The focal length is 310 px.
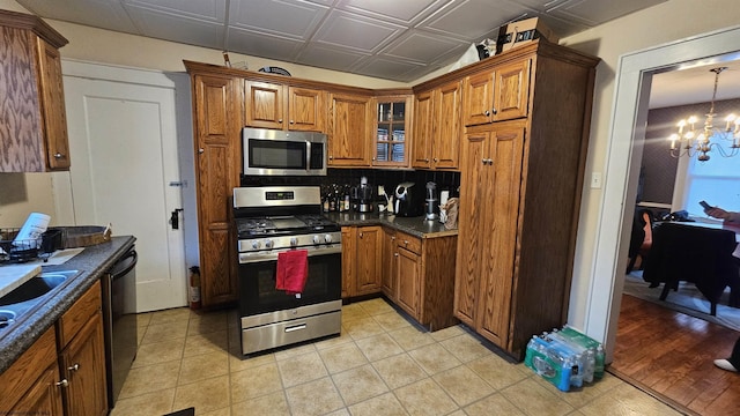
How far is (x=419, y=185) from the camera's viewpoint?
11.3 feet

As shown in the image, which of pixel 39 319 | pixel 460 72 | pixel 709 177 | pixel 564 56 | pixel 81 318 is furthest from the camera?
pixel 709 177

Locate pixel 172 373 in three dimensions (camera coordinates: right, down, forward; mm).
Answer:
(-1301, 1095, 2057)

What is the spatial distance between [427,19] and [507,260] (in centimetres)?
180

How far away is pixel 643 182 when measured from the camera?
18.2 feet

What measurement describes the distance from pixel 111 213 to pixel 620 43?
4096mm

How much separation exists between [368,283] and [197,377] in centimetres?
161

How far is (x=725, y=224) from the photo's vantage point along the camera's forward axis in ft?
13.2

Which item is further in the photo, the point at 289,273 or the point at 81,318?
the point at 289,273

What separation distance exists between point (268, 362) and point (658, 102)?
654 cm

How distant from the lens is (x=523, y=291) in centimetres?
215

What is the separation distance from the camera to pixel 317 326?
2461mm

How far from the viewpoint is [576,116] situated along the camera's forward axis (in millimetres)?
2152

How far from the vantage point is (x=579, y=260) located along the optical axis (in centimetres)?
230

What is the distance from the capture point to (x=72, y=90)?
247 cm

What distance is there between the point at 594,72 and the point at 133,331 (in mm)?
3536

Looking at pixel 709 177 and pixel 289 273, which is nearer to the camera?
pixel 289 273

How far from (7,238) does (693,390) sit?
419cm

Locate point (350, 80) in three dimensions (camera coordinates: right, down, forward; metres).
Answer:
(-0.22, -1.46, 3.57)

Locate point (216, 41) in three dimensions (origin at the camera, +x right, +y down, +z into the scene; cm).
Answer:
(-133, -145, 271)

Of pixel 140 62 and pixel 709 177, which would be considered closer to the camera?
pixel 140 62

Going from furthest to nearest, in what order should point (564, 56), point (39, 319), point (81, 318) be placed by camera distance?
point (564, 56)
point (81, 318)
point (39, 319)

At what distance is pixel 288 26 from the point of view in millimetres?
2377
